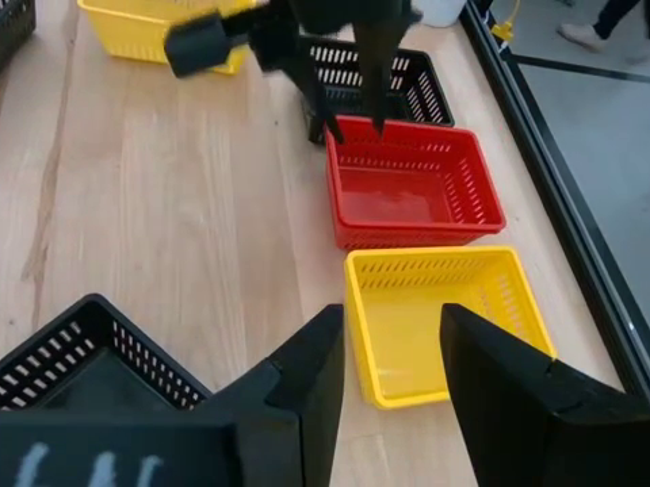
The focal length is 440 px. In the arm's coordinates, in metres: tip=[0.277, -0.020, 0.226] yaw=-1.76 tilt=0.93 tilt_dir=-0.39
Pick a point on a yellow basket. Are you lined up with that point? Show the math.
Yellow basket: pixel (404, 282)
Going straight down, the gripper lands at: (276, 442)
Gap right in the picture: about 0.095 m
Gap up in the picture: about 0.127 m
Picture right, in the arm's axes = (cos(yaw), sin(yaw)) = (cos(-1.76), sin(-1.76)) = (-0.188, -0.982)
Picture up, in the arm's axes = (-sin(yaw), cos(yaw)) = (0.982, -0.188)
Move = gap right * picture right + gap up * picture up = 0.095 * (-0.188, -0.982) + 0.127 * (0.982, -0.188) = (0.107, -0.117) m
Goal = tip + move = (0.277, -0.020) + (0.107, -0.117) = (0.384, -0.137) m
Distance to move = sqrt(0.107^2 + (-0.117)^2) = 0.159 m
Lined up (within 0.02 m)? 0.159 >= 0.02, so no
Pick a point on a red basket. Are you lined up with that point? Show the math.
Red basket: pixel (412, 194)
Going straight down, the gripper lands at: (276, 442)
Gap right in the picture: about 0.115 m
Gap up in the picture: about 0.233 m
Picture right, in the arm's axes = (cos(yaw), sin(yaw)) = (cos(-1.76), sin(-1.76)) = (-0.188, -0.982)
Picture up, in the arm's axes = (-sin(yaw), cos(yaw)) = (0.982, -0.188)
Move = gap right * picture right + gap up * picture up = 0.115 * (-0.188, -0.982) + 0.233 * (0.982, -0.188) = (0.207, -0.157) m
Goal = tip + move = (0.277, -0.020) + (0.207, -0.157) = (0.484, -0.177) m
Distance to move = sqrt(0.207^2 + (-0.157)^2) = 0.260 m
Lined up (within 0.02 m)? 0.260 >= 0.02, so no
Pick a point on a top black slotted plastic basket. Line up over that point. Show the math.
Top black slotted plastic basket: pixel (91, 367)
Going straight down, the gripper lands at: (276, 442)
Gap right in the picture: about -0.129 m
Gap up in the picture: about 0.041 m
Picture right, in the arm's axes = (cos(yaw), sin(yaw)) = (cos(-1.76), sin(-1.76)) = (-0.188, -0.982)
Picture up, in the arm's axes = (-sin(yaw), cos(yaw)) = (0.982, -0.188)
Move = gap right * picture right + gap up * picture up = -0.129 * (-0.188, -0.982) + 0.041 * (0.982, -0.188) = (0.065, 0.119) m
Goal = tip + move = (0.277, -0.020) + (0.065, 0.119) = (0.342, 0.099) m
Distance to move = sqrt(0.065^2 + 0.119^2) = 0.136 m
Lined up to begin with (within 0.02 m)? 0.136 >= 0.02, so no
